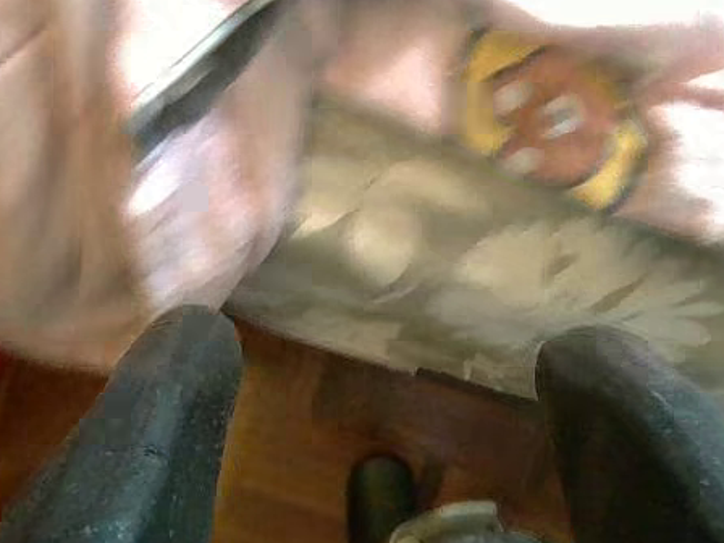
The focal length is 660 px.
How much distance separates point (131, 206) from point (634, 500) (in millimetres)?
181

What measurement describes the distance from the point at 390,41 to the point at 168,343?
171 millimetres

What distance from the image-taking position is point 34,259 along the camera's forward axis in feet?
0.761

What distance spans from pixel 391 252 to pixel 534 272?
0.057 meters

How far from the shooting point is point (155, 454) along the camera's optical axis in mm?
62

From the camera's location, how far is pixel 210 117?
0.223 metres

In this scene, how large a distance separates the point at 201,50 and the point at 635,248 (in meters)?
0.166

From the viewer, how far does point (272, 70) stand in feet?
0.746

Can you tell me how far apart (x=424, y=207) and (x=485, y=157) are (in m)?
0.031

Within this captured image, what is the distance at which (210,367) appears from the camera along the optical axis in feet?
0.270

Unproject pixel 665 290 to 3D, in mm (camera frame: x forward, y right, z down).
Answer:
(250, 116, 7)

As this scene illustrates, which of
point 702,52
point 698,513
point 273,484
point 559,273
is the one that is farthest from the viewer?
point 273,484

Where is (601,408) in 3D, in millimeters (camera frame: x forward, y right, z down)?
(81, 30, 17)

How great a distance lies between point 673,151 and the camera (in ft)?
0.719

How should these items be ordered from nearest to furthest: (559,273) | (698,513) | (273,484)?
(698,513) < (559,273) < (273,484)

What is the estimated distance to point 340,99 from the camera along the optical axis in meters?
0.237

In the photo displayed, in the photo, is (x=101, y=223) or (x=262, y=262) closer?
(x=101, y=223)

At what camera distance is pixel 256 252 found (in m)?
0.259

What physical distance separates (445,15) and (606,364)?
0.167 m

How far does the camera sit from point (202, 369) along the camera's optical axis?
0.262 ft

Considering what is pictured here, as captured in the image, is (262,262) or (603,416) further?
(262,262)

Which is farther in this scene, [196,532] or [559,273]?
[559,273]

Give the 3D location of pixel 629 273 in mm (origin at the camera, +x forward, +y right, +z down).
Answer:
(249, 102, 1)
